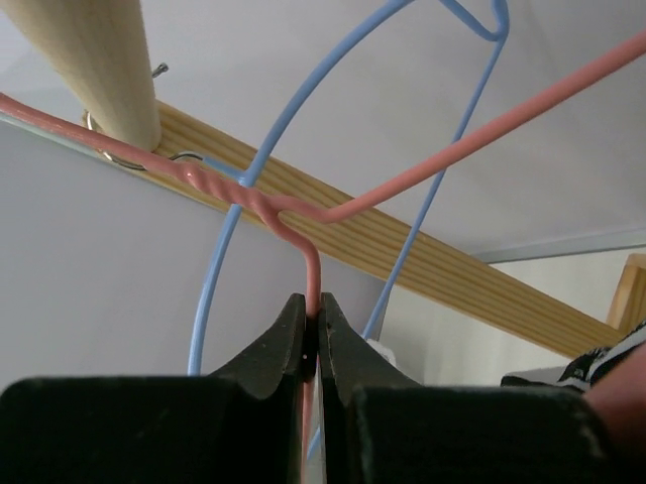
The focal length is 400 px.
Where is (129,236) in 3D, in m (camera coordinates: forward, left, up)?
(0.794, 0.390, 0.018)

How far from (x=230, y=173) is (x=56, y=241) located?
27.45 inches

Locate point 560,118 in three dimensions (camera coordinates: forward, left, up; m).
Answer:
(0.367, -0.223, 0.119)

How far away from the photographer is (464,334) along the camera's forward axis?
69.1 cm

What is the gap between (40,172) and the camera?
74.2 centimetres

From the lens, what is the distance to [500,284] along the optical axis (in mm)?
336

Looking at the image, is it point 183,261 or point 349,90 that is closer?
point 349,90

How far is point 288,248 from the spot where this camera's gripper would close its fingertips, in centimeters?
79.0

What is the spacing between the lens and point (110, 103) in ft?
0.43

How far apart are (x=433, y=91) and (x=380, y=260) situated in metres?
0.20

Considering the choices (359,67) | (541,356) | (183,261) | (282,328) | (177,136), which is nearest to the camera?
(282,328)

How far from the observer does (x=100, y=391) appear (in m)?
0.03

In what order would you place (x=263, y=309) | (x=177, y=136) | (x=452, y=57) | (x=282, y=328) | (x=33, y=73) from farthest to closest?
(x=263, y=309) → (x=33, y=73) → (x=452, y=57) → (x=177, y=136) → (x=282, y=328)

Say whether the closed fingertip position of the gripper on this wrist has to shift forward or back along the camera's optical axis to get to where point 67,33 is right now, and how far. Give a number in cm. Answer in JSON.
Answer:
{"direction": "back", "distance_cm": 6.3}

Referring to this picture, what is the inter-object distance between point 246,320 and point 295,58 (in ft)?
2.00

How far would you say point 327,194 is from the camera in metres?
0.28

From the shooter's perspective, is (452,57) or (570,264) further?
(570,264)

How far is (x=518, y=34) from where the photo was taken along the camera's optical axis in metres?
0.30

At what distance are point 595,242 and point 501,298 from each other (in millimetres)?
308

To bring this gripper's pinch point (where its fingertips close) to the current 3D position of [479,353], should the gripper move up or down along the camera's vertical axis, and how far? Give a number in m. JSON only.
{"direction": "down", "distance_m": 0.158}

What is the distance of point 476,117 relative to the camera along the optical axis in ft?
1.32

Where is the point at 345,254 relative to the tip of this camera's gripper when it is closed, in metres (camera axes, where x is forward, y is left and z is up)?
(0.137, -0.020, 0.013)

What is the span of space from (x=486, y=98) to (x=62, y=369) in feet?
2.67

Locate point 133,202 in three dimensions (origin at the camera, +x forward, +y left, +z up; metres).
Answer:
(0.804, 0.387, 0.088)

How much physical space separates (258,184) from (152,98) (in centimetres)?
10.5

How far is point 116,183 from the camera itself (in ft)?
2.61

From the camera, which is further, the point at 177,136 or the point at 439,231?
the point at 439,231
